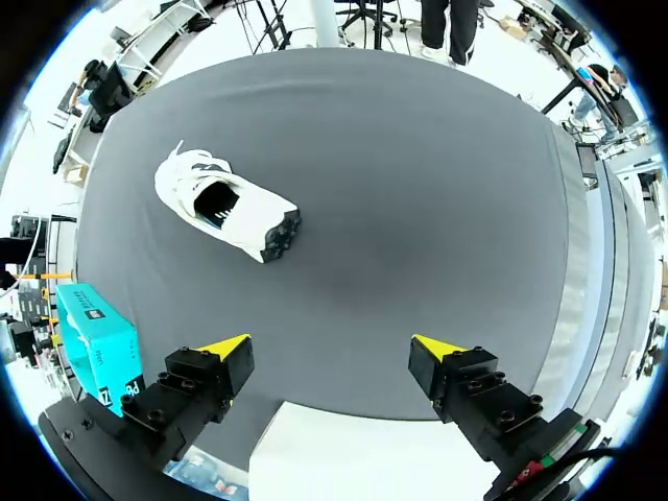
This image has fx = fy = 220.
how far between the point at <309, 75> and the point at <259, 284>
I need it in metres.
0.383 metres.
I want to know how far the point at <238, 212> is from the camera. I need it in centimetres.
20.9 centimetres.
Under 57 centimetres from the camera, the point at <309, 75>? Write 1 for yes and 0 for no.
1
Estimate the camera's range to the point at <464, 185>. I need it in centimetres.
27.5 centimetres.
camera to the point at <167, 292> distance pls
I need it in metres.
0.328 metres.
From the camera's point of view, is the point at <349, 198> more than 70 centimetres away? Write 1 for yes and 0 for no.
0
